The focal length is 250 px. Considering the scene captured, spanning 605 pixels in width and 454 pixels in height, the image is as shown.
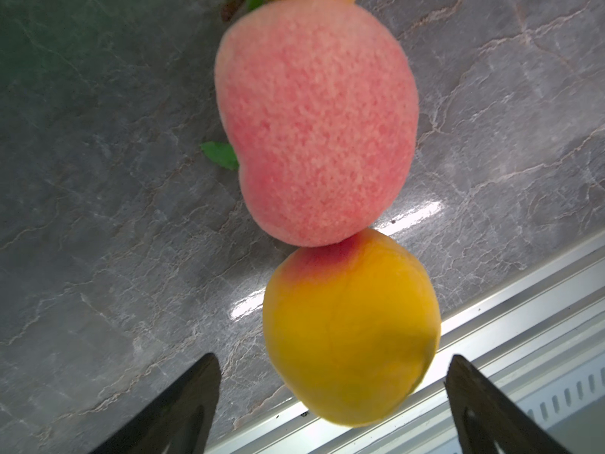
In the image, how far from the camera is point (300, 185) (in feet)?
0.24

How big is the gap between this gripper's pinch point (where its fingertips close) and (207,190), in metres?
0.10

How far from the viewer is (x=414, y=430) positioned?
17.8 centimetres

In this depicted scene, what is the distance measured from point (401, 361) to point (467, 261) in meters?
0.10

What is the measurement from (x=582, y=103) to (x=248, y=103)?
20.2 centimetres

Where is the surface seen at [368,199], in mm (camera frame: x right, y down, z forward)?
(21, -8, 79)

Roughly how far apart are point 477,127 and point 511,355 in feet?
0.50

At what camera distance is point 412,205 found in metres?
0.14

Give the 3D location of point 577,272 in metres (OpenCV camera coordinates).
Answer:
(0.196, 0.031, 0.161)

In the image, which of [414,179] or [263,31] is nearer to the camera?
[263,31]

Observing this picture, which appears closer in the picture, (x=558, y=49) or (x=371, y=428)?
(x=558, y=49)

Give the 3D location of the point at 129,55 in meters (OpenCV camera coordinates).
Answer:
(-0.078, -0.073, 0.123)

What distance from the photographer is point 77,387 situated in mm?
156

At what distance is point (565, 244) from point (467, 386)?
15.8 cm

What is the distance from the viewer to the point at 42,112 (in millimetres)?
127

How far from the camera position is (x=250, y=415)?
0.550 ft

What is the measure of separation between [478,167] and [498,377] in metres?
0.14

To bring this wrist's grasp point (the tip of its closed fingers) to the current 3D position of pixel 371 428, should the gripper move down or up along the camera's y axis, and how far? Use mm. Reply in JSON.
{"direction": "down", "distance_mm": 84}

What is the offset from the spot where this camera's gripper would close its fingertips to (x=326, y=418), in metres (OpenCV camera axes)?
(-0.001, 0.018, 0.001)

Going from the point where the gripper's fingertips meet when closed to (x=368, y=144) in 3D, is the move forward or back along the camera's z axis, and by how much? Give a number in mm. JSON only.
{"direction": "back", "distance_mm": 25}

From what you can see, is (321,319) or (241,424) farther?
(241,424)

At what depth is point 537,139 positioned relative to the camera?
0.14 m

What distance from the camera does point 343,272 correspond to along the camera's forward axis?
0.294ft

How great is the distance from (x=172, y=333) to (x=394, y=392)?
12.4 cm

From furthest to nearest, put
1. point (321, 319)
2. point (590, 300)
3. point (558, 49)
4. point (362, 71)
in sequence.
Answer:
1. point (590, 300)
2. point (558, 49)
3. point (321, 319)
4. point (362, 71)

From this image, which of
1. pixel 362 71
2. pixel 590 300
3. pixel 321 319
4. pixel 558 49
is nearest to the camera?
pixel 362 71

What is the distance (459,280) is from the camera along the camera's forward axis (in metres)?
0.16
